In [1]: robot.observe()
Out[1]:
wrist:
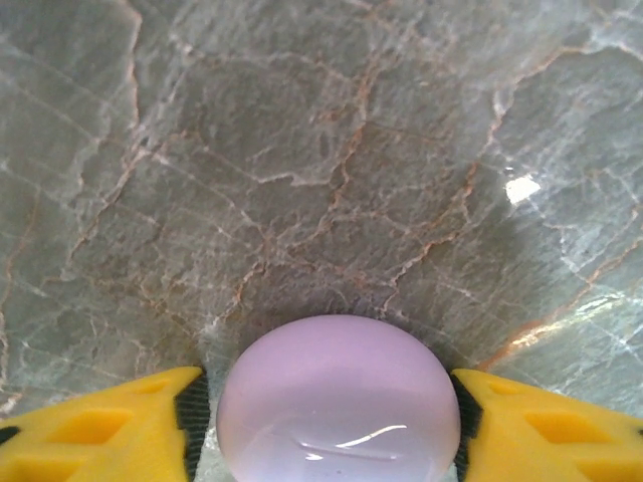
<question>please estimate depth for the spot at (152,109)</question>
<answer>about 6.4 cm</answer>
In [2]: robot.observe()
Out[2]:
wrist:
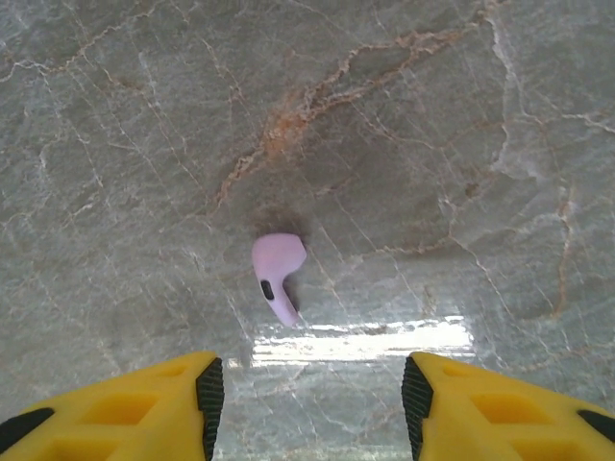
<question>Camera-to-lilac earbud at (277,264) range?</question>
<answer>about 11.0 cm</answer>
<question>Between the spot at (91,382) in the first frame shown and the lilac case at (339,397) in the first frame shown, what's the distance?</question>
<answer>about 6.1 cm</answer>
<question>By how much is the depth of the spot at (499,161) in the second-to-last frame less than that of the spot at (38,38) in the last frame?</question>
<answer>4.3 cm</answer>
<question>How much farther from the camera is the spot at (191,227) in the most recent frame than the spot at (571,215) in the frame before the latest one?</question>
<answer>5.2 cm</answer>
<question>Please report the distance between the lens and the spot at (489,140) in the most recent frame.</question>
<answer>about 10.5 cm</answer>
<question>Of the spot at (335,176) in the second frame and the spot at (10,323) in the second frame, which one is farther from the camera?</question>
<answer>the spot at (10,323) in the second frame</answer>
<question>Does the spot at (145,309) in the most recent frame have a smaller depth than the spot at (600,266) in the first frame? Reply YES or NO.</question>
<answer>NO</answer>
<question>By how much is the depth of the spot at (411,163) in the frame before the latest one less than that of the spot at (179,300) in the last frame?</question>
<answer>6.5 cm</answer>
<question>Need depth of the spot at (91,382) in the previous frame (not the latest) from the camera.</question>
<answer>about 9.3 cm</answer>
